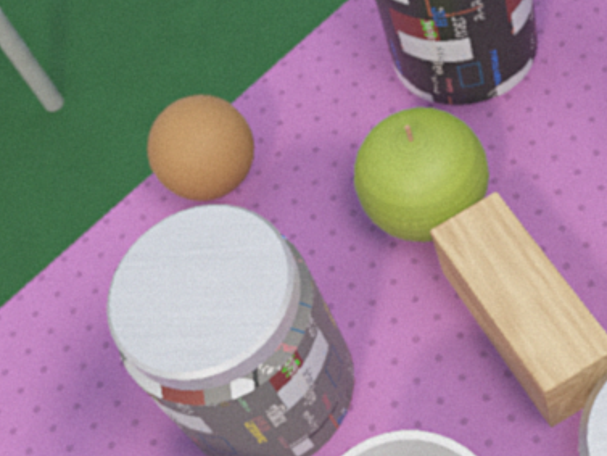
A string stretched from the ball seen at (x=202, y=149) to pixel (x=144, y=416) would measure 13.6 cm.
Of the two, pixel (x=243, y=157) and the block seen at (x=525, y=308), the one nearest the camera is the block seen at (x=525, y=308).
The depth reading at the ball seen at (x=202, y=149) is 57.3 cm.
